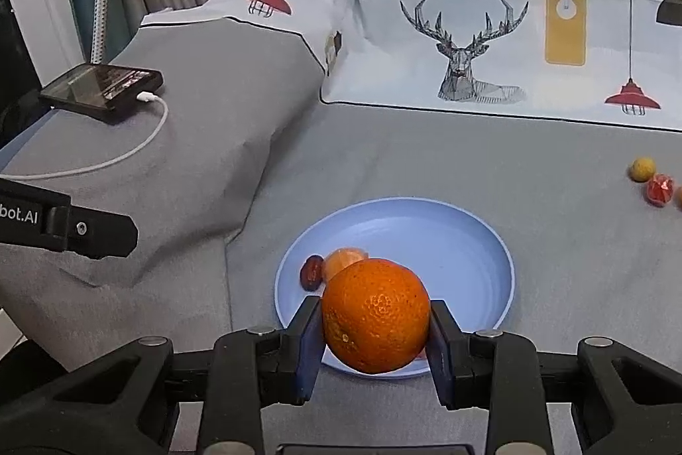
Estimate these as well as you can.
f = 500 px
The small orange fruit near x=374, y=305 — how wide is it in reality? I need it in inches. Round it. 1 in
